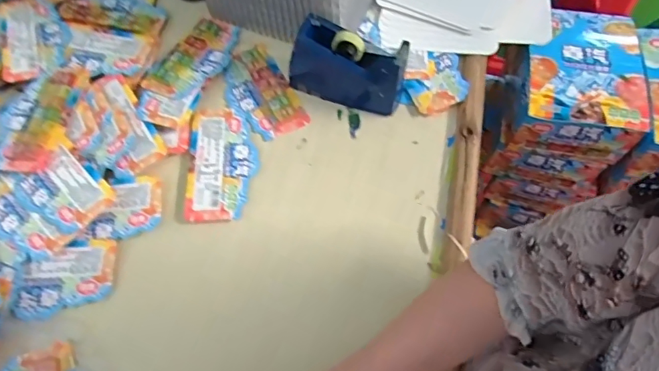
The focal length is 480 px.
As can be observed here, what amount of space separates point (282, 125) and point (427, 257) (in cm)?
23.1

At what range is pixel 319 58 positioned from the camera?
0.549 m

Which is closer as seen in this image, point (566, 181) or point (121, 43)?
point (121, 43)

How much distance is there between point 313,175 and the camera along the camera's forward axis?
0.555m

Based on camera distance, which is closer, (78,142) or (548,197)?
(78,142)

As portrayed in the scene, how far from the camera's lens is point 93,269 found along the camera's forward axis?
19.32 inches

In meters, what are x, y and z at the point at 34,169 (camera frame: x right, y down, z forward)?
(-0.317, -0.017, 0.507)

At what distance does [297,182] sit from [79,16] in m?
0.378

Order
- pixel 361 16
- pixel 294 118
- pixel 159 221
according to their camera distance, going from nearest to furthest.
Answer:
pixel 159 221 → pixel 294 118 → pixel 361 16

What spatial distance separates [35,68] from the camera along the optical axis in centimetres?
57.4

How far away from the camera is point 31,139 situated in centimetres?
51.6

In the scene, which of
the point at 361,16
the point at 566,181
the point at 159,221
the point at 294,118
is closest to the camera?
the point at 159,221

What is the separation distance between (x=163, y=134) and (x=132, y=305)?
19.8cm

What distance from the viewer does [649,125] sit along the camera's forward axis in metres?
0.613

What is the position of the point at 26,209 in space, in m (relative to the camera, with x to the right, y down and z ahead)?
(-0.321, 0.026, 0.499)

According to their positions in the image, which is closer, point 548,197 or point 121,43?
point 121,43

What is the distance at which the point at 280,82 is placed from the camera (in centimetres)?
60.4

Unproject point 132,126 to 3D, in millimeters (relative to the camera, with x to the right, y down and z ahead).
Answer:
(-228, -68, 548)

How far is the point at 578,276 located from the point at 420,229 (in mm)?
222

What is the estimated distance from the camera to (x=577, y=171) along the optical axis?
2.328 ft

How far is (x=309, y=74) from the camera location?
577 millimetres

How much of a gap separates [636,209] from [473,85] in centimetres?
32.3

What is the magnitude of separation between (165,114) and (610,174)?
641mm
